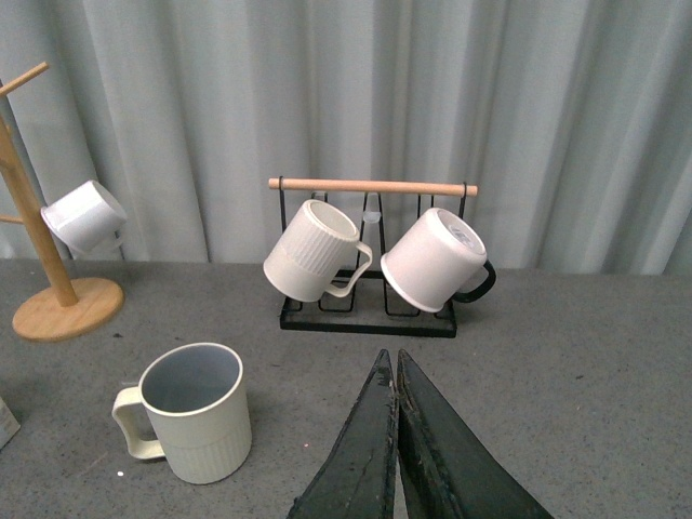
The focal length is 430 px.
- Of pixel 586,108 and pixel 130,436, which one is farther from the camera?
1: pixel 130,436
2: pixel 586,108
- 2
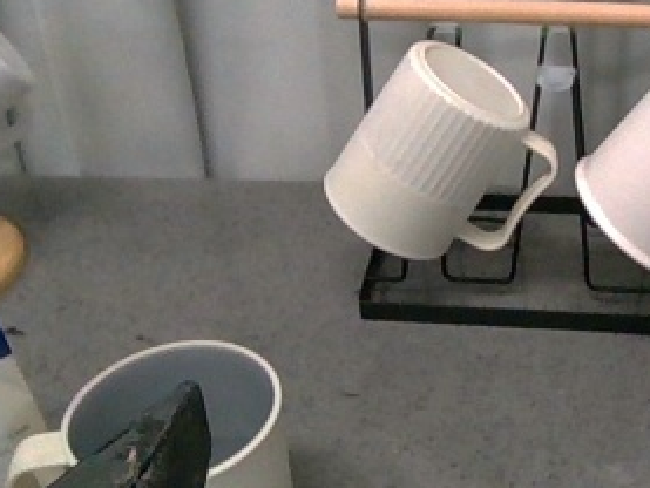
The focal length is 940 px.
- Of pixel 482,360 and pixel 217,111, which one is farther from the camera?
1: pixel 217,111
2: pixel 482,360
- 1
